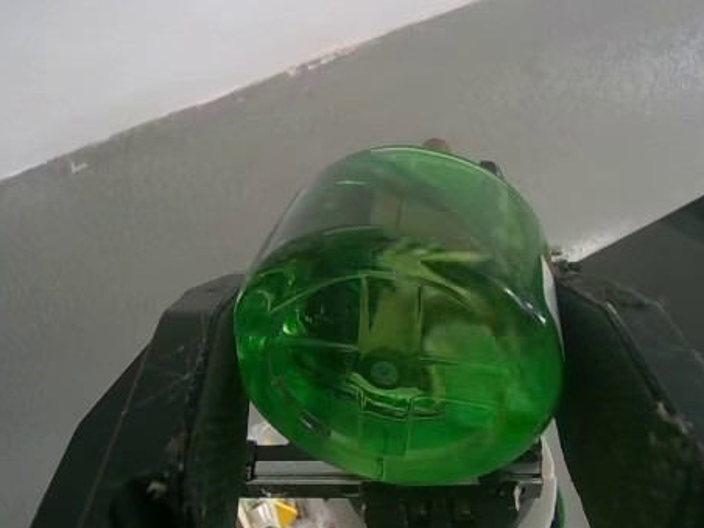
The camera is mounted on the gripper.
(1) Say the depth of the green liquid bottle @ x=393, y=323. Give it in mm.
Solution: 76 mm
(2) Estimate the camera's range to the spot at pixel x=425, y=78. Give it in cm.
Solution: 66.2 cm
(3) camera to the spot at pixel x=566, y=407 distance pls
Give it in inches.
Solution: 3.4 in
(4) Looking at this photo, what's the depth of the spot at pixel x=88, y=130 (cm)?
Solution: 55.4 cm
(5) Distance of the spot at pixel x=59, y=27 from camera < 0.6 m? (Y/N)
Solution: Y
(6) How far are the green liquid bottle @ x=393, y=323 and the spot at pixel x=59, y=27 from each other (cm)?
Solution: 33.4 cm
